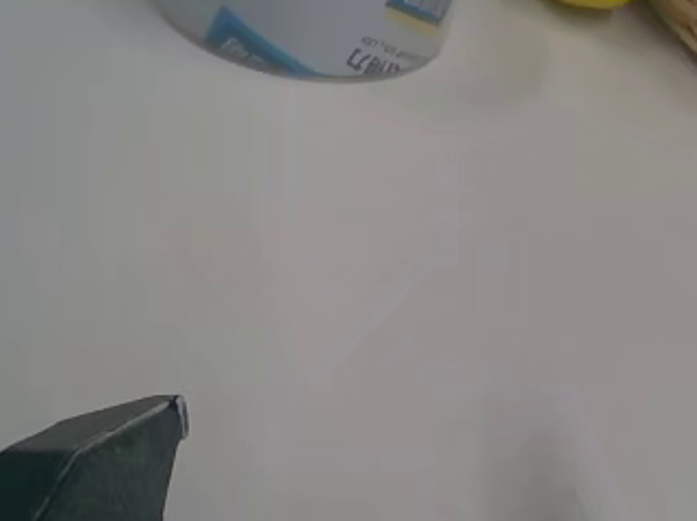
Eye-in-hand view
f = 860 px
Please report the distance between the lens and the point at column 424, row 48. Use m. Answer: 0.254 meters
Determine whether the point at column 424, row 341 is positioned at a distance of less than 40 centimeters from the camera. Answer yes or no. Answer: Yes
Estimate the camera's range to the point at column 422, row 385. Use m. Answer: 0.166 meters
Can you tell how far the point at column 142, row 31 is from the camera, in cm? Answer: 24.6 centimeters
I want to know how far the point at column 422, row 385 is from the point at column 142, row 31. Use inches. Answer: 5.4 inches
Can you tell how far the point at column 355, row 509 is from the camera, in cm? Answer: 14.3 centimeters
